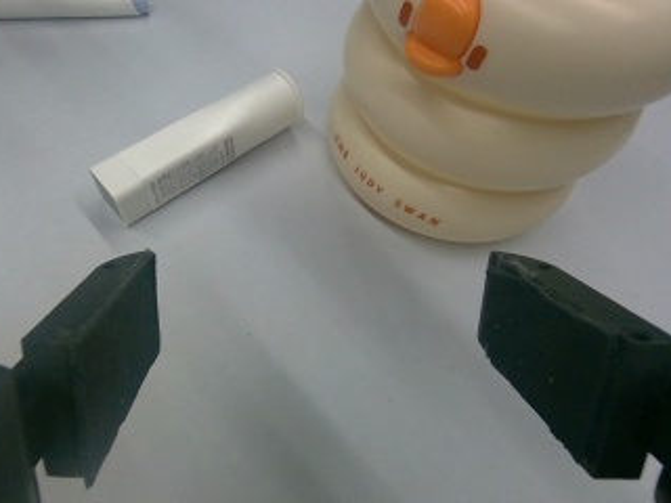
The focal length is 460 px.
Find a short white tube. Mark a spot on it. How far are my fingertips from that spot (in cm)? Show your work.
Where the fingertips would meet: pixel (313, 285), depth ≈ 11.2 cm
Short white tube: pixel (160, 166), depth ≈ 16.5 cm
Forward = object depth - fingertip depth = 16.5 - 11.2 = 5.3 cm
Right of the fingertips ≈ -5.1 cm
Down from the fingertips ≈ -3.9 cm
Total distance = √(forward² + right² + down²) = √(5.3² + (-5.1)² + (-3.9)²) = 8.3 cm
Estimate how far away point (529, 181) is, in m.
0.140
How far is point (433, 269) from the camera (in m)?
0.176
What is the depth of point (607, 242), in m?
0.189
